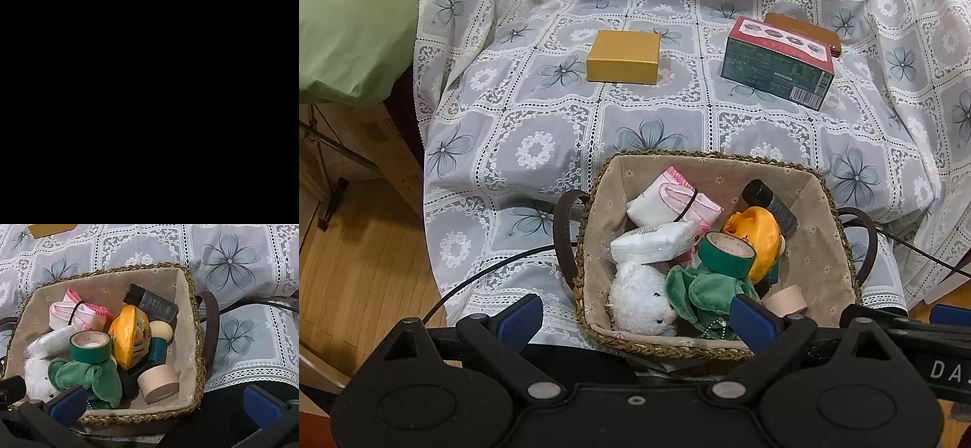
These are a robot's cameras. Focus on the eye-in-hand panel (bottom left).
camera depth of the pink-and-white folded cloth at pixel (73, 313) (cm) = 29.6
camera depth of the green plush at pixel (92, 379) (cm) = 24.3
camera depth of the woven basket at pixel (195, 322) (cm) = 25.7
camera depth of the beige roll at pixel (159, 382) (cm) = 27.2
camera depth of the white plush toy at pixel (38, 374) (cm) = 26.0
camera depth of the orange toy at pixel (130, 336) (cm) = 27.4
